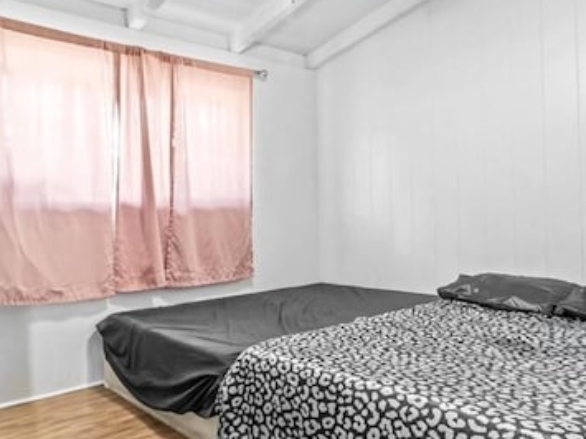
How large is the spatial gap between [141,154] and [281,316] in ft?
4.93

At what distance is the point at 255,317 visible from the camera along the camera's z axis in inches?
118

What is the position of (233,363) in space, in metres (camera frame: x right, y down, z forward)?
(-0.26, 0.63, 2.11)

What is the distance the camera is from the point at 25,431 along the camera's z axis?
250 centimetres

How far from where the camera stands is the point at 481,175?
354 cm

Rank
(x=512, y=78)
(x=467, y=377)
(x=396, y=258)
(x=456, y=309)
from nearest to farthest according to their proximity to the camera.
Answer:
1. (x=467, y=377)
2. (x=456, y=309)
3. (x=512, y=78)
4. (x=396, y=258)

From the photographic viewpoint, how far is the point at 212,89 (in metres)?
3.87

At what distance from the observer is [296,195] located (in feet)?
14.9

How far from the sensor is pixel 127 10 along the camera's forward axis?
11.5 feet

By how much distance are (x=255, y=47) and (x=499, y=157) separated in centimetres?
218

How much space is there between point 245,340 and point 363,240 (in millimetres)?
2136

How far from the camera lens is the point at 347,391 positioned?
164 centimetres

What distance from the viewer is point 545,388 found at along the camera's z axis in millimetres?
1554

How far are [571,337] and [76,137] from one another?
297cm

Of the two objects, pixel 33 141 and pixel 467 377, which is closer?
pixel 467 377

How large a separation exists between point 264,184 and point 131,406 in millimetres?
2154

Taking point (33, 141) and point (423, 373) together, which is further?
point (33, 141)

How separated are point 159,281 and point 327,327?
1.45 metres

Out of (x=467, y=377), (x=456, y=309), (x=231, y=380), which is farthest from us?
(x=456, y=309)

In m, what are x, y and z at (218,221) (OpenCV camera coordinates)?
(-0.59, 0.03, 3.87)

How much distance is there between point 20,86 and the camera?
2.95m

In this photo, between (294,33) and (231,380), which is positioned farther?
(294,33)

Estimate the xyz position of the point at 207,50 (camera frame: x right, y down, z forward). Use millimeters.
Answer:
(-676, -1313, 3927)
